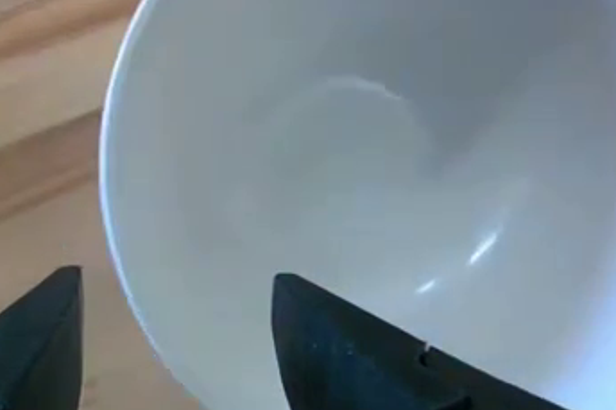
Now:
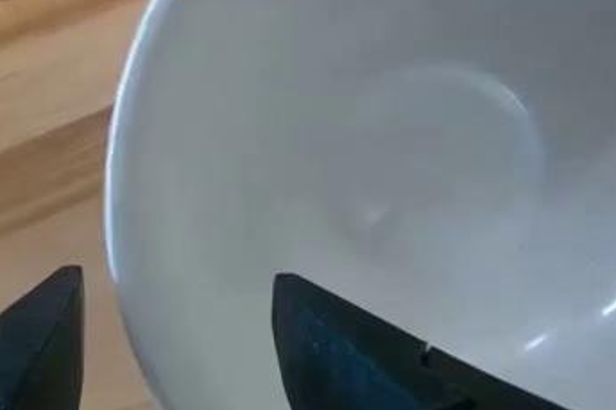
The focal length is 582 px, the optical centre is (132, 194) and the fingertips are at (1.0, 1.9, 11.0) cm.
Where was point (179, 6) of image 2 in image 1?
[154, 22]
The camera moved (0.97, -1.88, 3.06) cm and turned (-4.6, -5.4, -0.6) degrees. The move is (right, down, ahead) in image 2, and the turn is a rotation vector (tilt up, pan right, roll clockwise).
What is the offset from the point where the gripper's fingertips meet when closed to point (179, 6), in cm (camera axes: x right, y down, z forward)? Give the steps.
Match in image 1: (154, 22)
Lens distortion: small
Corrected for the turn = (154, 22) rotated by (4.6, 5.4, 0.6) degrees = (213, -31)
Shift in y = -31 - 6 = -37 px
Pixels from centre = -31 - 194 = -225 px
Depth = (focal length · move down - pixels from centre · move ahead) / shift = (582 · (-1.88) - (-225) · 3.06) / (-37) = (-1094.16 - (-688.5)) / (-37) = -405.66 / (-37) = 11.0 cm
Right of the camera = (x - centre x) · depth / focal length = (179 - 132) · 11.0 / 582 = 0.9 cm
Down from the camera = (y - centre y) · depth / focal length = (6 - 194) · 11.0 / 582 = -3.6 cm
From the fingertips = (right, down, depth) - fingertips = (0.9, -3.6, 11.0) - (1.0, 1.9, 11.0) = (-0.1, -5.5, 0.0) cm
Would the fingertips close on that exact spot? no
